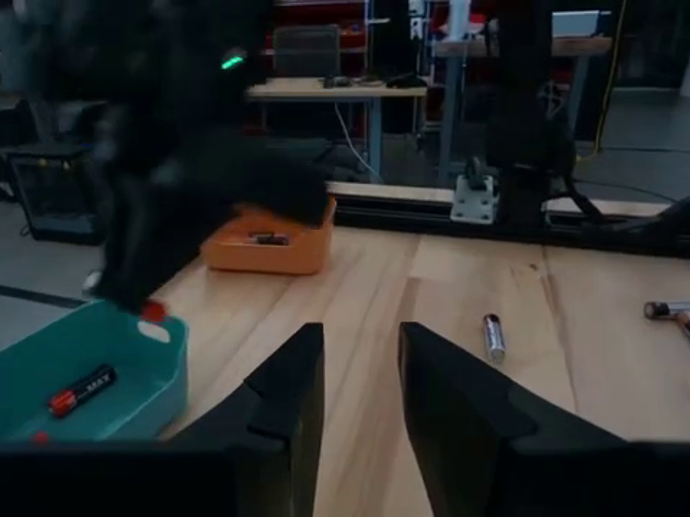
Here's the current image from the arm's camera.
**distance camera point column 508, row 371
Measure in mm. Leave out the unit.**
362

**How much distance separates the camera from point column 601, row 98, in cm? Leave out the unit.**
359.5

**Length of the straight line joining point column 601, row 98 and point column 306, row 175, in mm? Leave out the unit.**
4085

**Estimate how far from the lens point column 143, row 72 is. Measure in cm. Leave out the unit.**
18.4

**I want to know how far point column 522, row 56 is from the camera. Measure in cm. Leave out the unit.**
47.5

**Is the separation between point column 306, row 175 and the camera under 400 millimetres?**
yes

